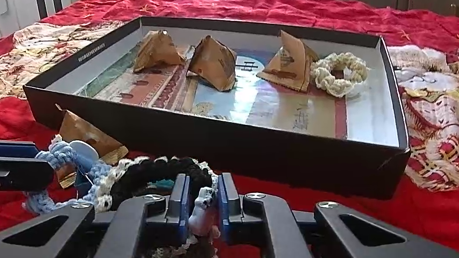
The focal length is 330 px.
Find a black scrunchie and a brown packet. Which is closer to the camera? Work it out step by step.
Black scrunchie: at (143, 173), depth ~ 14.8 cm
Brown packet: at (289, 68), depth ~ 31.5 cm
Depths: 14.8 < 31.5
Answer: black scrunchie
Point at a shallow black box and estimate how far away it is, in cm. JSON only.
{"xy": [366, 163], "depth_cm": 18.2}
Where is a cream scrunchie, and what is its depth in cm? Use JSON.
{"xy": [321, 70], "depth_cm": 30.3}
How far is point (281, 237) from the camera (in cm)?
7.1
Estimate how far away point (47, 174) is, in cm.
16.6
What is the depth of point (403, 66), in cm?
35.4
